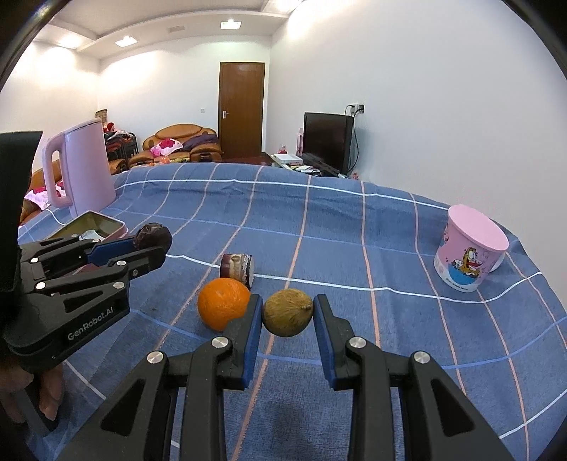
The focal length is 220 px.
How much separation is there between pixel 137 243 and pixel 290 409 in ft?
0.56

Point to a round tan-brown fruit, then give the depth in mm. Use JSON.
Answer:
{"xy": [288, 312], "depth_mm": 108}

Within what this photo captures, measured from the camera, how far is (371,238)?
0.998 feet

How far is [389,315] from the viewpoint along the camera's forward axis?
18.5 centimetres

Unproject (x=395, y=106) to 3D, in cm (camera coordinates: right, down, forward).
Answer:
(66.4, -83.7, 100.5)

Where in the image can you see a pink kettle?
(83, 164)

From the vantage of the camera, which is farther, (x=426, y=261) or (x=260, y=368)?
(x=426, y=261)

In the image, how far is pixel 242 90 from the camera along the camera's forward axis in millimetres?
3375

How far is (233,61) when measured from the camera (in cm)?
295.6

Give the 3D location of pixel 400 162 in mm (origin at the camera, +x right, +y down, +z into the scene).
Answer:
(678, -486, 1102)

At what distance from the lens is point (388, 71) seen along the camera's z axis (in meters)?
0.94

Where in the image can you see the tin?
[88, 223]

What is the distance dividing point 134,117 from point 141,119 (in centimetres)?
16.8

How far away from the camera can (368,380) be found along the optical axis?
2.18 inches

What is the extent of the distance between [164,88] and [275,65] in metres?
2.10

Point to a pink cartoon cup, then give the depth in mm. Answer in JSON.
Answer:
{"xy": [469, 260], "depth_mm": 191}

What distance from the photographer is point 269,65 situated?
3.21 m

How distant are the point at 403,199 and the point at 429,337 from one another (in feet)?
0.74

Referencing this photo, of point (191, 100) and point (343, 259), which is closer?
point (343, 259)

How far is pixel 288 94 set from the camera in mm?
2575
